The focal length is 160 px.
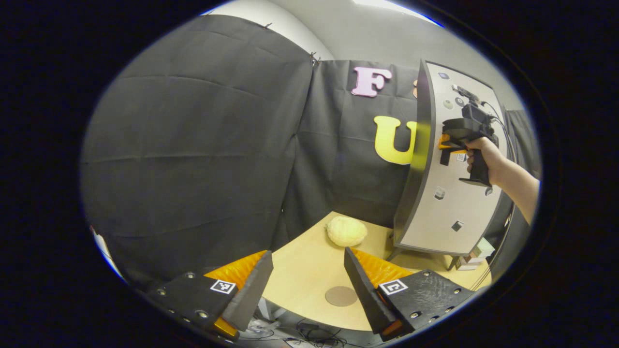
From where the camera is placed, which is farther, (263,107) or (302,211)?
(302,211)

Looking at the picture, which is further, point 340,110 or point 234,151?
point 340,110

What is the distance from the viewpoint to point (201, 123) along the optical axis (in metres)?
0.566

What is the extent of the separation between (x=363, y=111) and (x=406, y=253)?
972 mm

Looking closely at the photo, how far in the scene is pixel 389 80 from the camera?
0.767 metres

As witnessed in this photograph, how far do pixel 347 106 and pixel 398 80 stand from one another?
470 millimetres

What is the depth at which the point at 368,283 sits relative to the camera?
7.8cm

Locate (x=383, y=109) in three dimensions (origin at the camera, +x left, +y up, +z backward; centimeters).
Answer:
(-49.0, 49.7, -82.5)

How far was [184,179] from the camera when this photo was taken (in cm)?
56.7

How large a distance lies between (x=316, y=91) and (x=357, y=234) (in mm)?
1098

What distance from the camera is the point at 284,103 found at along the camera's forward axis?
0.924m

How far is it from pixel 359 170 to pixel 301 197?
46.4 centimetres

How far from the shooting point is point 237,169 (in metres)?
0.810

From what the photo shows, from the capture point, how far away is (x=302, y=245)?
616 mm

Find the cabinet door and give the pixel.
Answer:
(449, 193)

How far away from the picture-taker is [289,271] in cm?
44.6

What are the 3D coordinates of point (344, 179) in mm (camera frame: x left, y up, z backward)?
(-236, -14, -975)

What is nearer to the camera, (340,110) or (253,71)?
(253,71)
